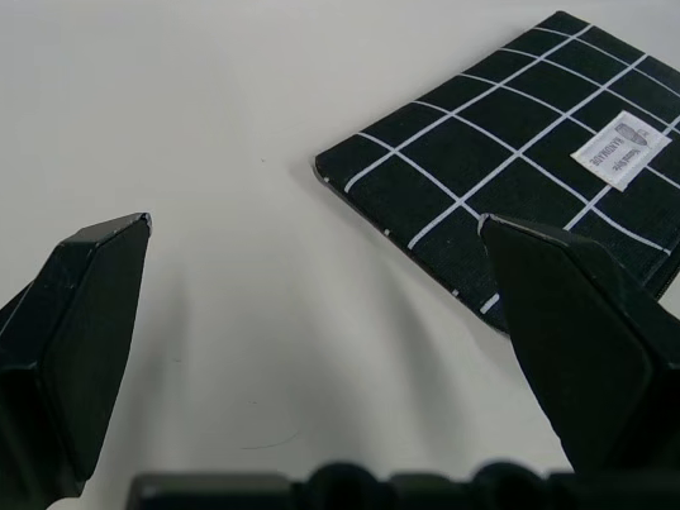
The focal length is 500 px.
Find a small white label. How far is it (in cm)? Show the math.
Position in the image: (622, 149)
Opposite edges: (601, 130), (642, 168)
Size in pixels = √((642 - 601)² + (168 - 130)²) = 56 px
Real size ≈ 2.6 cm
Distance from the camera = focal length × real size / size in pixels = 500 × 2.6 / 56 = 23.2 cm
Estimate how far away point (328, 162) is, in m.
0.221
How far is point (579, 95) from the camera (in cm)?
25.7
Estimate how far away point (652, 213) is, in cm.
20.9
